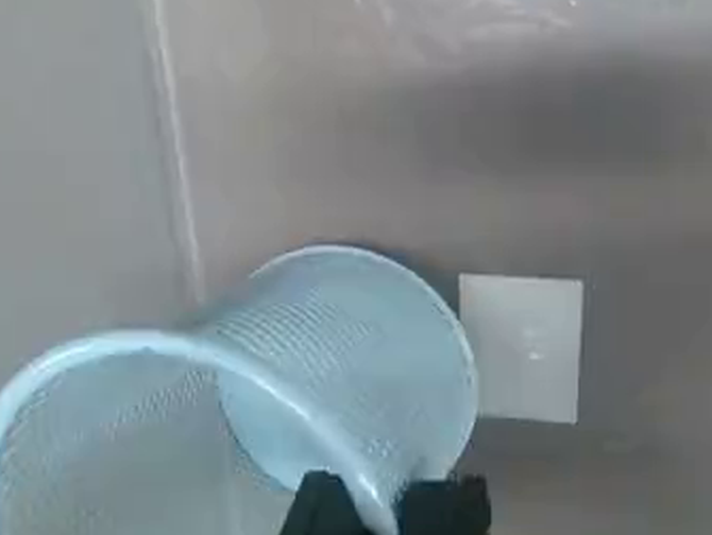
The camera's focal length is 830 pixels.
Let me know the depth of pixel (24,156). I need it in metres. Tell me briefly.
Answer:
I'd say 0.200 metres.
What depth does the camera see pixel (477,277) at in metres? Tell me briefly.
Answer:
0.235 metres or so.
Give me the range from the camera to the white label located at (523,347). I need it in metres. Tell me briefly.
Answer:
I'd estimate 0.238 metres.
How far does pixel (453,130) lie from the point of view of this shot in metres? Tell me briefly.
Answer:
0.224 metres or so.
